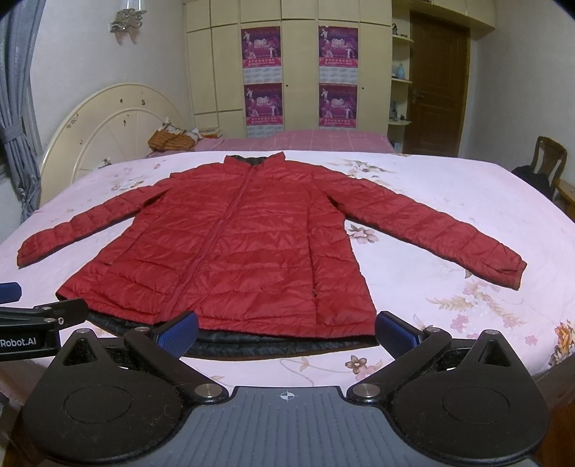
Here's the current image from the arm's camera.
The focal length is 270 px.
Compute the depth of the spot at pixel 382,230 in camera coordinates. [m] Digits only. 0.395
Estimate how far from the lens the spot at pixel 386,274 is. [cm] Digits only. 31.5
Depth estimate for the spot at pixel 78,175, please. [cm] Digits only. 105.2
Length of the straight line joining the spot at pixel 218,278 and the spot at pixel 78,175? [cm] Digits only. 136.7
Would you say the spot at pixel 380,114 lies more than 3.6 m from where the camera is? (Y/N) N.
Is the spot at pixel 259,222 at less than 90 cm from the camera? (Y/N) Y.
